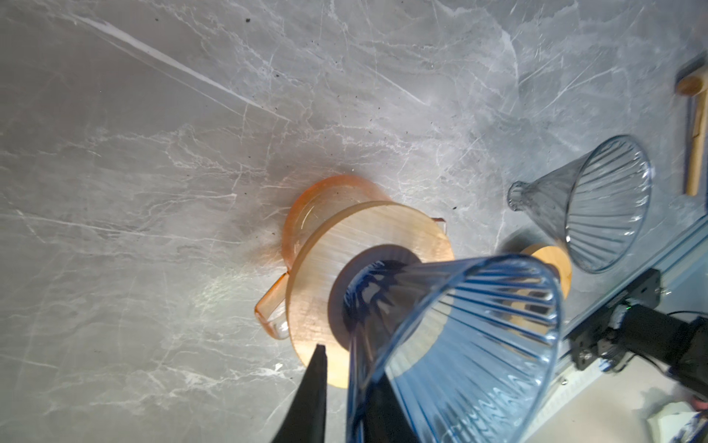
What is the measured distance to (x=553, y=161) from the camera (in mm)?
295

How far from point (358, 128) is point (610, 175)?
0.236 m

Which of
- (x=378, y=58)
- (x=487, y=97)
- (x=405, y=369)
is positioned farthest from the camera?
(x=487, y=97)

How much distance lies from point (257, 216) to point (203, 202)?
40 mm

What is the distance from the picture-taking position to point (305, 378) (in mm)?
75

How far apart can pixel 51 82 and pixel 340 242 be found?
0.661 feet

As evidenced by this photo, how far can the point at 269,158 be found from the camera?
0.198 metres

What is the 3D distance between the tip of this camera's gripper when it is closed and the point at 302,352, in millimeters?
40

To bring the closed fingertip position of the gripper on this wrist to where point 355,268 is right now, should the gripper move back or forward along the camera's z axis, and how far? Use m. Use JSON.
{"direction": "forward", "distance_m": 0.031}

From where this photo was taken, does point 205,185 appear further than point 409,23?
No

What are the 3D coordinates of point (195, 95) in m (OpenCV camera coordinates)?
(-0.106, -0.080, 0.175)

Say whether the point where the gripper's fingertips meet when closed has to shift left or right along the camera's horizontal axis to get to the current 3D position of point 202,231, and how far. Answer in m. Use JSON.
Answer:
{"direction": "left", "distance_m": 0.110}

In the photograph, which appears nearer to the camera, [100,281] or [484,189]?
[100,281]

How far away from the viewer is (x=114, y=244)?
0.176 meters

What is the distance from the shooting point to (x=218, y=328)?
20.9cm

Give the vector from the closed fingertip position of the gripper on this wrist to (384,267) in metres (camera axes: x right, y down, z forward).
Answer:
(0.021, -0.026, 0.035)

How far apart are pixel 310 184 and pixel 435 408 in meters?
0.162

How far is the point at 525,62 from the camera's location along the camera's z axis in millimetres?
258

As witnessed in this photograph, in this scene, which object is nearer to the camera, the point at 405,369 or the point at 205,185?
the point at 405,369

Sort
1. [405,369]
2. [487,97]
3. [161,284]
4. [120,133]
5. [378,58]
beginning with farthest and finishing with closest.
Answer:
[487,97], [378,58], [161,284], [120,133], [405,369]

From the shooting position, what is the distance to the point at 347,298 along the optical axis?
4.98 inches

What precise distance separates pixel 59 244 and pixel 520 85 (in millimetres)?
415

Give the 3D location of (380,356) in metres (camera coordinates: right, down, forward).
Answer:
(0.010, 0.036, 0.067)

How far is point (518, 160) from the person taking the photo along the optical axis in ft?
0.912

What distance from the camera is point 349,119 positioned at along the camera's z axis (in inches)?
8.34

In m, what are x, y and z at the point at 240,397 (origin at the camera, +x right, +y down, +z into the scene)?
(-0.095, 0.154, 0.226)

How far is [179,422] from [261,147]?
0.230 m
